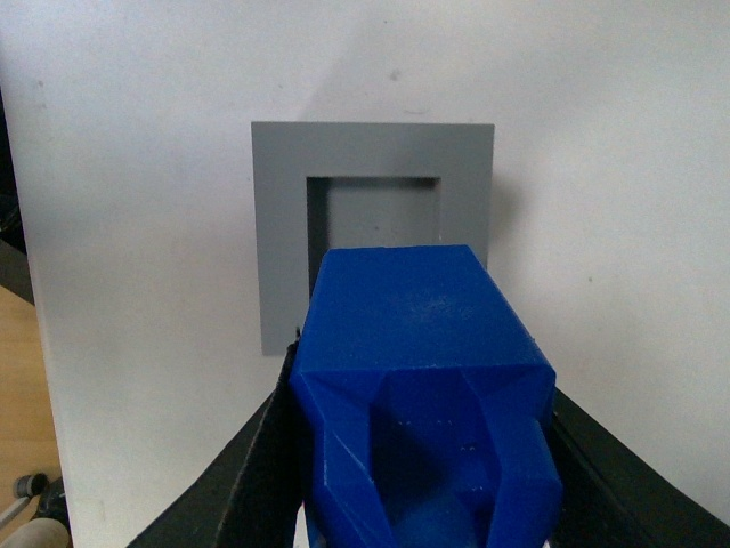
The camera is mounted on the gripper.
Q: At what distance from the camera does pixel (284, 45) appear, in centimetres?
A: Around 23.4 centimetres
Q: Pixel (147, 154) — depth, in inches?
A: Around 9.4 inches
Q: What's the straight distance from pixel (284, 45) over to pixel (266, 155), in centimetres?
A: Around 10.6 centimetres
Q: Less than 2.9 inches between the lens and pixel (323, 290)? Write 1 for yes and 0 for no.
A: 0
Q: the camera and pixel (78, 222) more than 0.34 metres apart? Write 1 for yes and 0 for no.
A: 0
